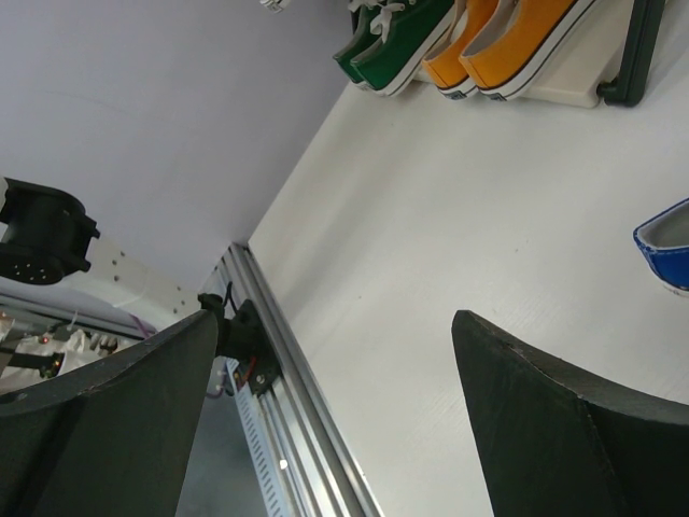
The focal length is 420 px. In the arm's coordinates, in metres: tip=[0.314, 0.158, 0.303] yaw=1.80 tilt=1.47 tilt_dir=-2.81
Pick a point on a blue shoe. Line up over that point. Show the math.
Blue shoe: pixel (661, 237)
Where the gripper would land: (597, 426)
Gap right in the picture ≈ 0.091 m
Gap up in the picture ≈ 0.099 m
Picture right, in the arm's axes = (cos(yaw), sin(yaw)) = (cos(1.80), sin(1.80)) = (-0.227, 0.974)
Picture up, in the arm's axes = (-sin(yaw), cos(yaw)) = (-0.974, -0.227)
Move = gap right × picture right + gap up × picture up = 0.091 × (-0.227, 0.974) + 0.099 × (-0.974, -0.227) = (-0.117, 0.066) m
Goal = tip + move = (0.314, 0.158) + (-0.117, 0.066) = (0.197, 0.224) m
Length of the move = √((-0.117)² + 0.066²) = 0.134 m
Lined up before moving (within 0.02 m)? 0.134 ≥ 0.02, so no
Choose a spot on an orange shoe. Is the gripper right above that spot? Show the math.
Orange shoe: pixel (506, 58)
Where the gripper would land: (597, 426)
Gap right in the picture ≈ 0.038 m (measured parallel to the ground, though from here the point appears left of the landing spot)
Gap up in the picture ≈ 0.345 m
Picture right, in the arm's axes = (cos(yaw), sin(yaw)) = (cos(1.80), sin(1.80)) = (-0.227, 0.974)
Picture up, in the arm's axes = (-sin(yaw), cos(yaw)) = (-0.974, -0.227)
Move = gap right × picture right + gap up × picture up = 0.038 × (-0.227, 0.974) + 0.345 × (-0.974, -0.227) = (-0.345, -0.041) m
Goal = tip + move = (0.314, 0.158) + (-0.345, -0.041) = (-0.031, 0.117) m
Length of the move = √((-0.345)² + (-0.041)²) = 0.347 m
Lined up (within 0.02 m)? 0.347 ≥ 0.02, so no
